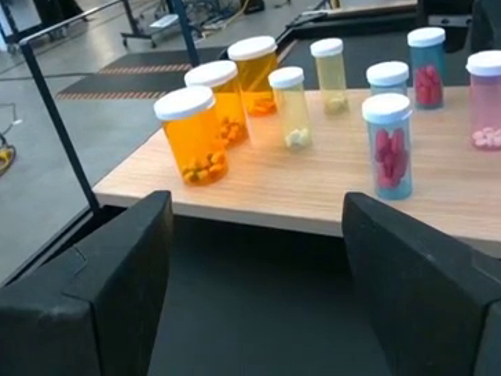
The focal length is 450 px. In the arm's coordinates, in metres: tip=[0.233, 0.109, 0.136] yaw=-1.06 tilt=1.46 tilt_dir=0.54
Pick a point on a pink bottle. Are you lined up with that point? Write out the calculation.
Pink bottle: at (492, 65)
Spot straight below the gripper: below the image
Error right in the image ≈ 0.146 m
Error up in the image ≈ 0.169 m
Image right, in the arm's axes = (cos(yaw), sin(yaw)) = (cos(-1.06), sin(-1.06)) = (0.489, -0.872)
Image up, in the arm's axes = (-sin(yaw), cos(yaw)) = (0.872, 0.489)
Move = error right × image right + error up × image up = 0.146 × (0.489, -0.872) + 0.169 × (0.872, 0.489) = (0.219, -0.045) m
Target = tip + move = (0.233, 0.109) + (0.219, -0.045) = (0.452, 0.064) m
Distance to move = √(0.219² + (-0.045)²) = 0.224 m
Lined up (within 0.02 m)? 0.224 ≥ 0.02, so no
